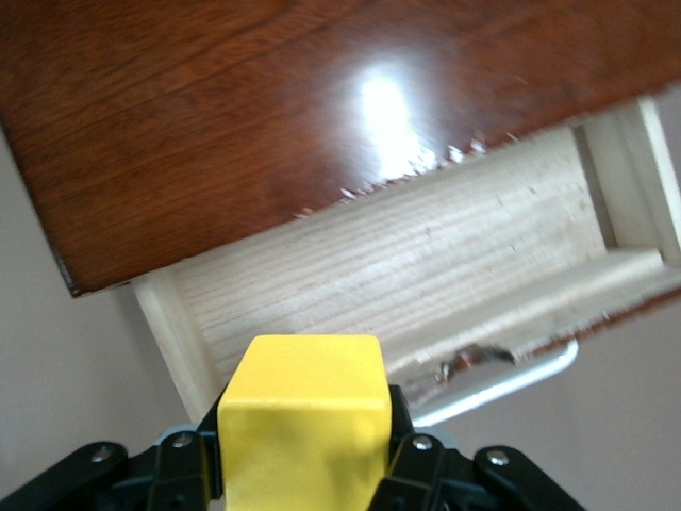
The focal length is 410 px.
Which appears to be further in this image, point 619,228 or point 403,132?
point 619,228

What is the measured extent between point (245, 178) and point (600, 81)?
0.187 m

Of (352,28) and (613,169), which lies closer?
(352,28)

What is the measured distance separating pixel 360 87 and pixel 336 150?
0.106 ft

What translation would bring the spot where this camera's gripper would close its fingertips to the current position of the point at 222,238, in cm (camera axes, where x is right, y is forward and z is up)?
(-4.5, 2.8, 6.8)

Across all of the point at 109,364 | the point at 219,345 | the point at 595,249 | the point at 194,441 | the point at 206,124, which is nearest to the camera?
the point at 194,441

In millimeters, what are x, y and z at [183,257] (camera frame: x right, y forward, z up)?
(-74, 191, 0)

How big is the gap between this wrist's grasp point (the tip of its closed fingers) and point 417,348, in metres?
0.114

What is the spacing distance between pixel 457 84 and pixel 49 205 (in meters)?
0.200

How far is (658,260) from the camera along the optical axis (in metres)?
0.270

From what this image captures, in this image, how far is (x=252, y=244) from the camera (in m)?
0.277

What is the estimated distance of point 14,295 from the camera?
0.323 m

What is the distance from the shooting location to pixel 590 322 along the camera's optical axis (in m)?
0.245

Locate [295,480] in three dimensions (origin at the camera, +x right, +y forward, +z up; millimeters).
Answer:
(-14, 119, -65)

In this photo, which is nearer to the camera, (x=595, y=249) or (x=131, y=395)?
(x=595, y=249)

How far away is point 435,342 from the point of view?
0.263 m

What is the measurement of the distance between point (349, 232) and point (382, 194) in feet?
0.115

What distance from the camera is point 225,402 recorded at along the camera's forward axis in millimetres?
117

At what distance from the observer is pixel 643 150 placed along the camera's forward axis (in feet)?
0.853

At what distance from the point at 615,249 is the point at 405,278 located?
0.159 meters

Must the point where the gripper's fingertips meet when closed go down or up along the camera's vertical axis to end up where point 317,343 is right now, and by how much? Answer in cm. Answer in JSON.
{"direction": "up", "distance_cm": 2.7}

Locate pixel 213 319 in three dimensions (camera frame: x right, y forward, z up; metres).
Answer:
(-0.088, 0.278, -0.042)

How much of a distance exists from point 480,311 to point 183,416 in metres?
0.260

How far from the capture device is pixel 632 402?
0.446 m

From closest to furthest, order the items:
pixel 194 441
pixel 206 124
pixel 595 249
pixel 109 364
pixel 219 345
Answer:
pixel 194 441
pixel 206 124
pixel 219 345
pixel 595 249
pixel 109 364

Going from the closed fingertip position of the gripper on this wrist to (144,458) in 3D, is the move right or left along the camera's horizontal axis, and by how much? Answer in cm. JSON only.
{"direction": "left", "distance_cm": 4.5}

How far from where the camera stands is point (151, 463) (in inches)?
4.39
